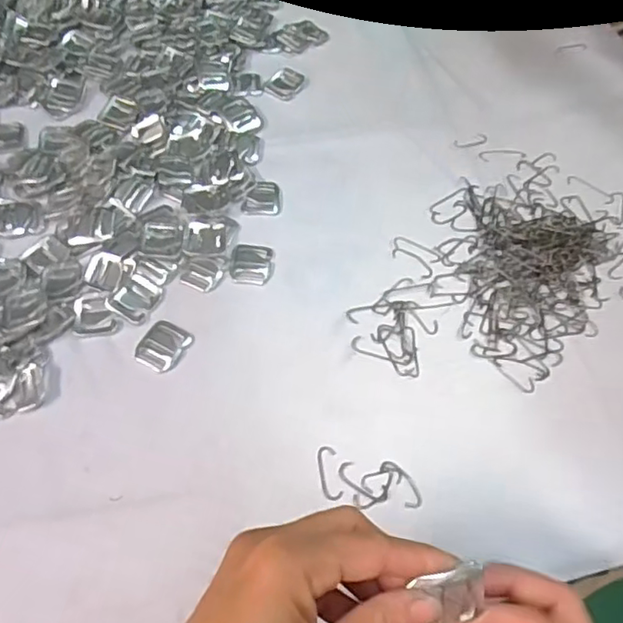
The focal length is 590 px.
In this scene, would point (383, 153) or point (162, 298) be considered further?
point (383, 153)

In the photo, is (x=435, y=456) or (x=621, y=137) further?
(x=621, y=137)

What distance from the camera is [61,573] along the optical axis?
34.0 cm

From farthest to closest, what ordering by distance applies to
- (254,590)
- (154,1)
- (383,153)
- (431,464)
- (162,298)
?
(154,1)
(383,153)
(162,298)
(431,464)
(254,590)

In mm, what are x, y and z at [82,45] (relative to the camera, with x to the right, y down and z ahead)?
(-221, -257, 575)

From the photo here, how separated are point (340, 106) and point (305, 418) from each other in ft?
1.035

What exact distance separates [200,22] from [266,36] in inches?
2.61

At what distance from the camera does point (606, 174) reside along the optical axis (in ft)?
1.722

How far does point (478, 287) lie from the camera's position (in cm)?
45.4

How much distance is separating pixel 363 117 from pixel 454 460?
329mm

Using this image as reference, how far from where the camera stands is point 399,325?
0.433 meters

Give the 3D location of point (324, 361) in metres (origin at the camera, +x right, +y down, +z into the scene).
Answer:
(0.009, 0.034, 0.413)

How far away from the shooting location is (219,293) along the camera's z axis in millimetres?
442

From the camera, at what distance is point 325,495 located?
365 mm

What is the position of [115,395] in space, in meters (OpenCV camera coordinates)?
(-0.130, 0.056, 0.394)

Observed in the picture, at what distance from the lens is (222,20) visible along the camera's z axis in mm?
595

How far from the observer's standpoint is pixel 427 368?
0.417m

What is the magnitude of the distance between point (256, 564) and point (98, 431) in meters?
0.208

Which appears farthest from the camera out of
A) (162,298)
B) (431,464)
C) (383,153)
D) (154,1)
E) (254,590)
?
(154,1)

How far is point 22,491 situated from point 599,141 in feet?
1.783

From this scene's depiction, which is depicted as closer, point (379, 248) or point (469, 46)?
point (379, 248)

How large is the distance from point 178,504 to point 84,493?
0.058 metres

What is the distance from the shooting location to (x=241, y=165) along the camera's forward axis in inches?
19.63
